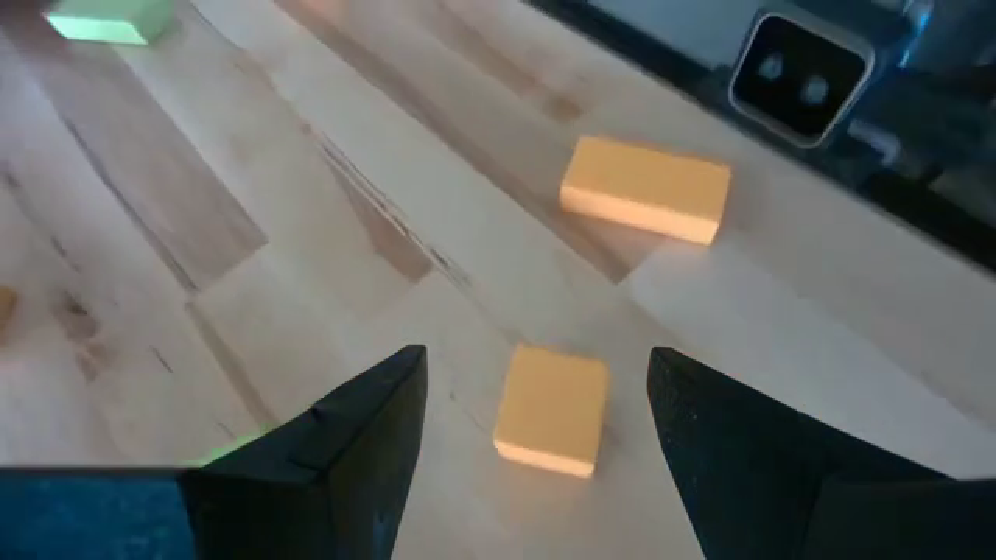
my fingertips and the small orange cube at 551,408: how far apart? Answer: 4.0 centimeters
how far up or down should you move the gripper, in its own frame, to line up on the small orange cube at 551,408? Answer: down: 2.8 centimeters
